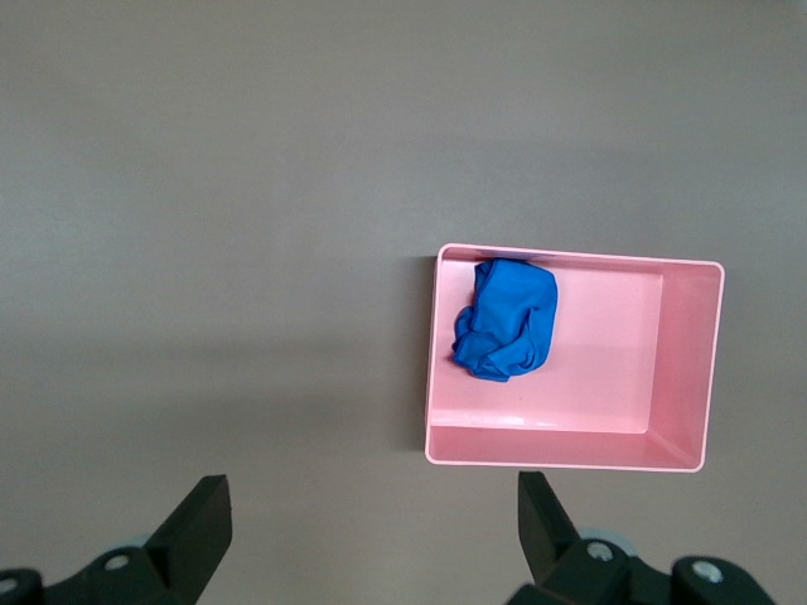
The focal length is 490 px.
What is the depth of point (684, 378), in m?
0.595
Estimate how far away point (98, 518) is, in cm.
62.4
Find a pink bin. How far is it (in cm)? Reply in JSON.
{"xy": [618, 397], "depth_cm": 64.9}
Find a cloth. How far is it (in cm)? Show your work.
Location: (502, 333)
Opposite edges: (494, 379), (516, 261)
Apparent span = sqrt((516 - 494)^2 + (379 - 261)^2) = 120 px
Actual span: about 14.6 cm
Depth = focal length * actual span / apparent span = 490 * 14.6 / 120 = 59.6 cm
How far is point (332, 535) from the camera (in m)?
0.643
